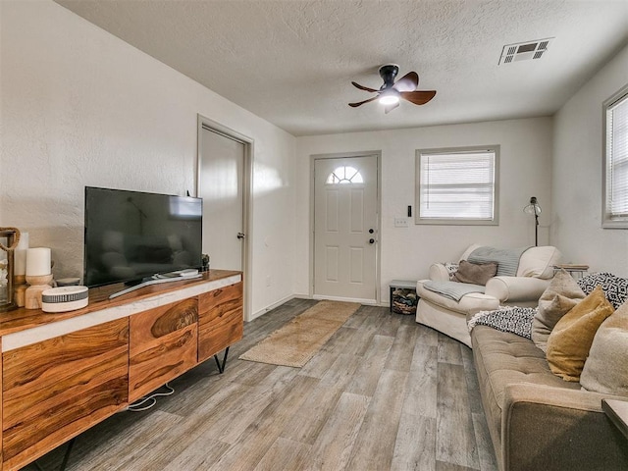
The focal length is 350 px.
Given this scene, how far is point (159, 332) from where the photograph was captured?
2031mm

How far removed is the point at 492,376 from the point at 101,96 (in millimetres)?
2878

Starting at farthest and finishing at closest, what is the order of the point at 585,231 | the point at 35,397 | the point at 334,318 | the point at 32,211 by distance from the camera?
the point at 334,318 > the point at 585,231 > the point at 32,211 > the point at 35,397

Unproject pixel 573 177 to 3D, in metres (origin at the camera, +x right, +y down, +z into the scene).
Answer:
(2.61, -0.59, 3.48)

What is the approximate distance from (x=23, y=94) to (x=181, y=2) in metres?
1.02

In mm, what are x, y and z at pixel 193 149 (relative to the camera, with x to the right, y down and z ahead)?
(-1095, -782, 3156)

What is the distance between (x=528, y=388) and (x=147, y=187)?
8.76ft

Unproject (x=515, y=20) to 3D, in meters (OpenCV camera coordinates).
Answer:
(1.27, -1.36, 2.19)

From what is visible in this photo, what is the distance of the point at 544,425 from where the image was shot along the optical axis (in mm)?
1107

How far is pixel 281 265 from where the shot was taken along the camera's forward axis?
4953 millimetres

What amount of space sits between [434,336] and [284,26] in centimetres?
312

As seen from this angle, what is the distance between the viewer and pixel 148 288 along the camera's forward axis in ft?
6.89

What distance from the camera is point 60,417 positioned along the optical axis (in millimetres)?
1507

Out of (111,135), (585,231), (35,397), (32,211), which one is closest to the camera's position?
(35,397)

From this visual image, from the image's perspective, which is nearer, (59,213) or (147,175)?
(59,213)

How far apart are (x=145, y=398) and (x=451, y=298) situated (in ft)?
9.17

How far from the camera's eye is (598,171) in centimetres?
294

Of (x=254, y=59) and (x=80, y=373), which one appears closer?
(x=80, y=373)

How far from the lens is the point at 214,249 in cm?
361

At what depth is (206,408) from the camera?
219cm

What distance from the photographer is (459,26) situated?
89.2 inches

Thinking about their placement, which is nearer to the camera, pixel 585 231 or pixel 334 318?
pixel 585 231

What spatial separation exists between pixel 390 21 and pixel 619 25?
4.85 ft
